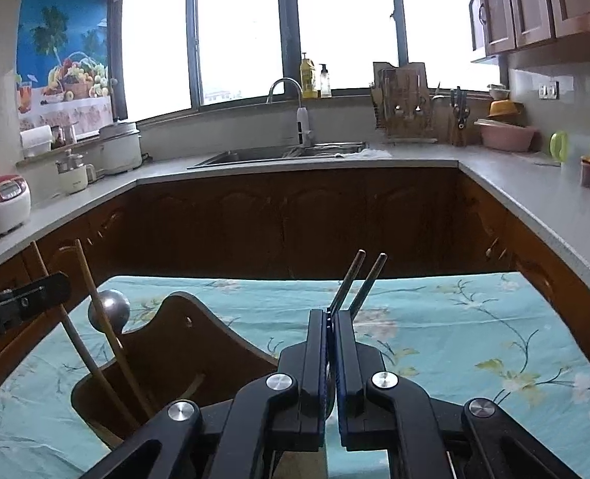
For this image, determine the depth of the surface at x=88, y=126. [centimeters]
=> 170.4
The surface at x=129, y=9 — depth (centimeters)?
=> 173.9
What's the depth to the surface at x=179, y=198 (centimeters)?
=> 142.0
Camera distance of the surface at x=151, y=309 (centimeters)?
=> 44.0
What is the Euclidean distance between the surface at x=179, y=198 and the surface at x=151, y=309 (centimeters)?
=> 107.5
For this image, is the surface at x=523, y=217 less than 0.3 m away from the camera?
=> nope
